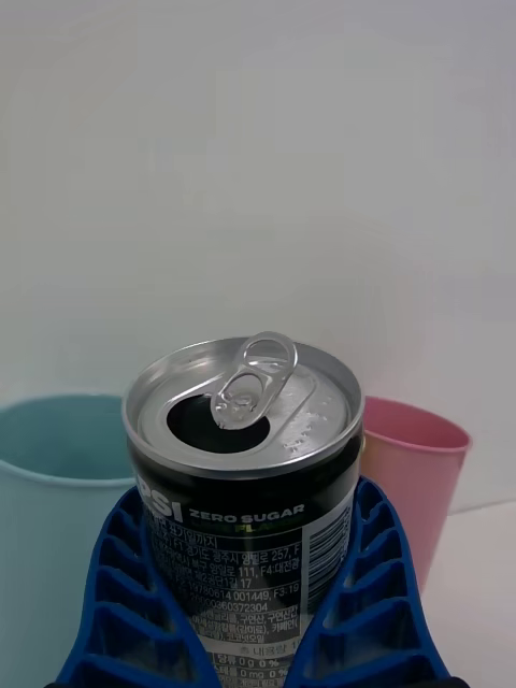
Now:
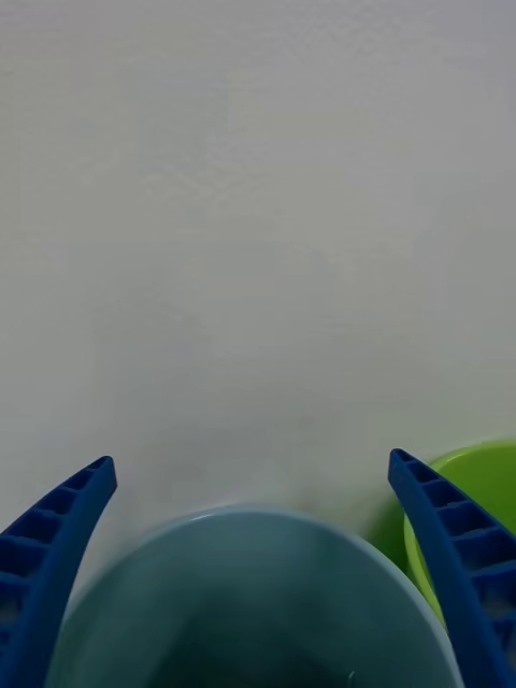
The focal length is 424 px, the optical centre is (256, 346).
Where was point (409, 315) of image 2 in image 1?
[216, 306]
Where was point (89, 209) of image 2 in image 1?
[76, 216]
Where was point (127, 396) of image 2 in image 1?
[66, 311]
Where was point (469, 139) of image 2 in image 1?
[246, 233]
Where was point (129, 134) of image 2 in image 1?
[103, 192]
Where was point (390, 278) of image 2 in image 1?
[208, 285]
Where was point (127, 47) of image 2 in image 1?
[110, 161]
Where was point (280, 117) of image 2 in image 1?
[168, 203]
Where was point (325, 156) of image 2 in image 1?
[184, 223]
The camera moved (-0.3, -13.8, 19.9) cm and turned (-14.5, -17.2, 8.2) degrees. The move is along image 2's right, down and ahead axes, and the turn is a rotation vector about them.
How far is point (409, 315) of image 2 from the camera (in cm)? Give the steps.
Same point in image 1: (216, 306)
Lens distortion: small
Without the rotation = (216, 306) rotated by (14.5, 17.2, -8.2) degrees = (332, 188)
Shift in y = 188 - 315 = -127 px
Pixels from centre = 188 - 346 = -158 px
Depth = (focal length × move down - pixels from centre × move ahead) / shift = (424 × (-13.8) - (-158) × 19.9) / (-127) = (-5851.2 - (-3144.2)) / (-127) = -2707 / (-127) = 21.3 cm
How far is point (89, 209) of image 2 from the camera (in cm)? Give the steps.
Same point in image 1: (76, 216)
Lens distortion: small
Without the rotation = (76, 216) rotated by (14.5, 17.2, -8.2) degrees = (178, 124)
Shift in x = 178 - 89 = 89 px
Pixels from centre = 178 - 256 = -78 px
Depth = (focal length × move right - pixels from centre × move ahead) / shift = (424 × (-0.3) - (-78) × 19.9) / 89 = (-127.2 - (-1552.2)) / 89 = 1425 / 89 = 16.0 cm
